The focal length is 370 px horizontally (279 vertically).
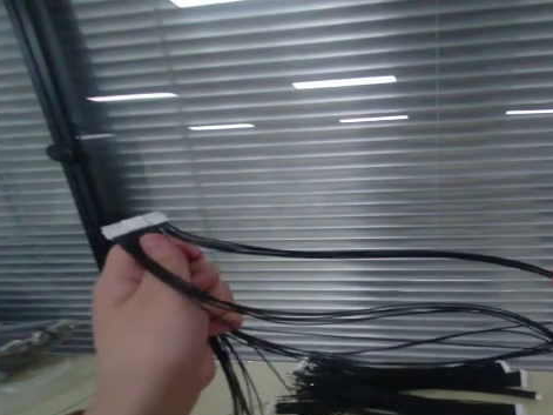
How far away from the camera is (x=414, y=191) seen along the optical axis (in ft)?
1.888

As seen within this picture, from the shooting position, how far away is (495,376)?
0.406 meters

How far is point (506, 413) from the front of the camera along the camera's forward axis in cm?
31.8

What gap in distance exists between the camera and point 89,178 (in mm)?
692

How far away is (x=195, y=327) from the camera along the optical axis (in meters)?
0.188

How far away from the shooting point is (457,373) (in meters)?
0.434

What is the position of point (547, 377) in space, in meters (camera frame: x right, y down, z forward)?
(0.365, 0.300, 0.387)

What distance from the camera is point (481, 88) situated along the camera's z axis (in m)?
0.495

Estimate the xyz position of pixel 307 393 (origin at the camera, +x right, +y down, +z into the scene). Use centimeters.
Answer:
(3.0, 32.5, 45.2)

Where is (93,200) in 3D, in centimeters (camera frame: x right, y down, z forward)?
(-26.2, -0.2, 69.1)

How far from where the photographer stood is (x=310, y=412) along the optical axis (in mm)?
409

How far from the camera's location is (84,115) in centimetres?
69.9
